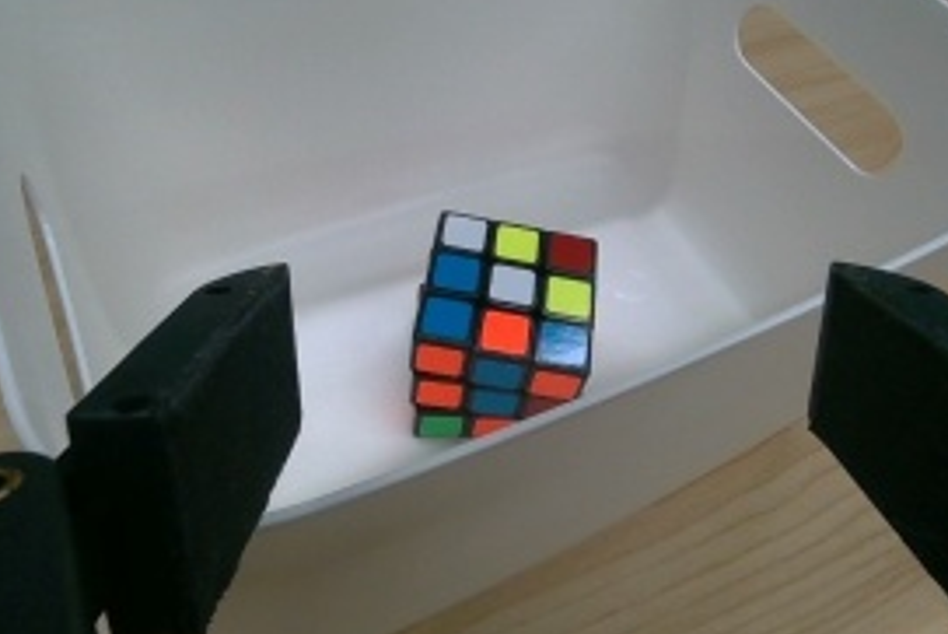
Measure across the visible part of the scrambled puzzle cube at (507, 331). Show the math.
Real size ≈ 5.4 cm
Opposite edges: (419, 322), (589, 341)
Size in pixels = √((589 − 419)² + (341 − 322)²) = 171 px
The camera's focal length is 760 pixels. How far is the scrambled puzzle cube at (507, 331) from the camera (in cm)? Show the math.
Depth = focal length × real size / size in pixels = 760 × 5.4 / 171 = 24.0 cm
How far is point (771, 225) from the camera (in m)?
0.309
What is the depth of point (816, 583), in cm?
26.6
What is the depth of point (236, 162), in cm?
28.0
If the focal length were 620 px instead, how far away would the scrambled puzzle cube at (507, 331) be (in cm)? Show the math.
Depth = focal length × real size / size in pixels = 620 × 5.4 / 171 = 19.6 cm
